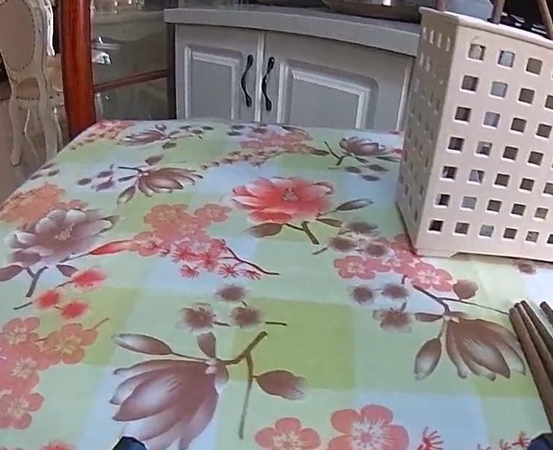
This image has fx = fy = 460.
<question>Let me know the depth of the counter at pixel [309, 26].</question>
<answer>87cm</answer>
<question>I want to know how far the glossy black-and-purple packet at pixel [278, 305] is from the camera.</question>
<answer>no glossy black-and-purple packet in this image</answer>
